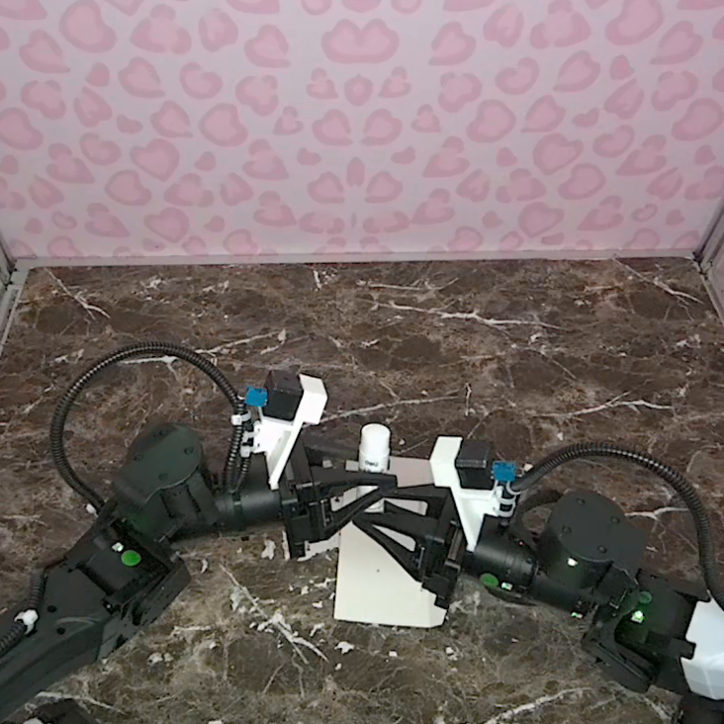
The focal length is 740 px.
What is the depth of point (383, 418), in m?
1.038
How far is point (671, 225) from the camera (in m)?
1.227
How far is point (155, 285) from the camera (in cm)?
120.3
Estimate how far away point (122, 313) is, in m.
1.171
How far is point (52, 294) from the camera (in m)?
1.197
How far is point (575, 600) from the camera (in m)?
0.597
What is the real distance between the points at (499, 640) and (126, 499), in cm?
51.0
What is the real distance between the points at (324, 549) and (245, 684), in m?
0.178
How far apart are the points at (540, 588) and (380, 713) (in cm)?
30.7
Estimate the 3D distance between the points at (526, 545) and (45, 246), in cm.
95.6
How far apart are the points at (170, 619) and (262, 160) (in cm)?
65.3
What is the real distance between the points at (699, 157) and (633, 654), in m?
0.827
